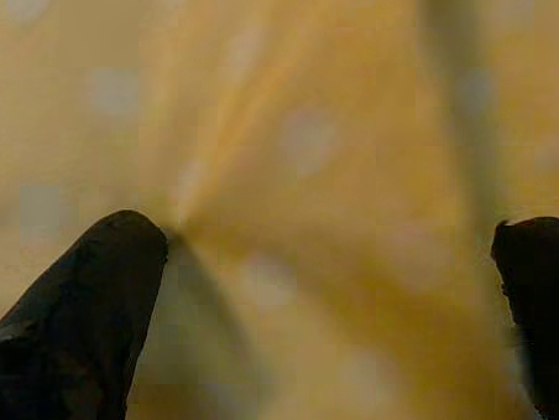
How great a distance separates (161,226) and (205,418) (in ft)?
0.131

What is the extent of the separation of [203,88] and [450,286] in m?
0.066

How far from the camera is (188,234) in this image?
10.5 centimetres

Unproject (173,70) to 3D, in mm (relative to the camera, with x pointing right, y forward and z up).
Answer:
(-23, 107, 30)

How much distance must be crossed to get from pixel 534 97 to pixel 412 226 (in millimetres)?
42

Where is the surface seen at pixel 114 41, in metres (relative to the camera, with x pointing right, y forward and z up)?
(-0.035, 0.107, 0.036)

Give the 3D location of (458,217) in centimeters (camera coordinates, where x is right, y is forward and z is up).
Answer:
(3.8, 10.5, -0.2)

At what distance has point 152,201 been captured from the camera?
0.105 m

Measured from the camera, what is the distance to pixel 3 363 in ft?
0.193

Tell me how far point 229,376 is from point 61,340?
4.6 cm

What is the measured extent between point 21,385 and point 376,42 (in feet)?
0.301

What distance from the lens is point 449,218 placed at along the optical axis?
0.105 m

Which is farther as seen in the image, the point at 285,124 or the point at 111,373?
the point at 285,124

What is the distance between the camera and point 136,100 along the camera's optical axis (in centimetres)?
10.7

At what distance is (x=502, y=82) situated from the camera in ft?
0.365

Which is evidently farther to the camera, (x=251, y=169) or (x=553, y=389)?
(x=251, y=169)

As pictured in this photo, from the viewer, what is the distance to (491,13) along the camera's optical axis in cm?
11.5

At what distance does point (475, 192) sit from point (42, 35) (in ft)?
0.321

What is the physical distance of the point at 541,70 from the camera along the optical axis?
0.368ft

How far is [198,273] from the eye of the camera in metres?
0.106

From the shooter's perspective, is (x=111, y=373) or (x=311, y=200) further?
(x=311, y=200)
